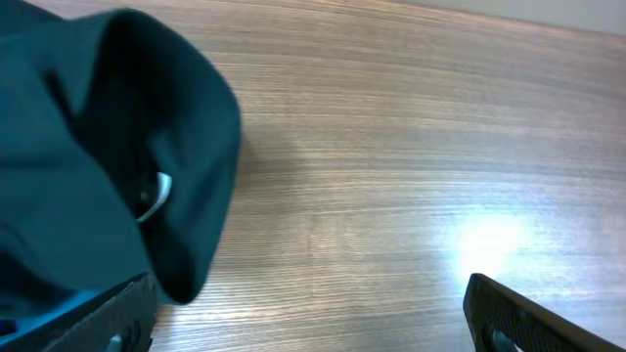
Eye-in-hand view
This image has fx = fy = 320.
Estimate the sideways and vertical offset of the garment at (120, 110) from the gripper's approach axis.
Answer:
left: 4.1 in, up: 1.1 in
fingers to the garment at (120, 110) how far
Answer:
approx. 5.8 in
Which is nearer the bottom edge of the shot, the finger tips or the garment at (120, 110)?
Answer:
the finger tips
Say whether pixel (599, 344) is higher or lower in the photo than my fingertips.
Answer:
lower
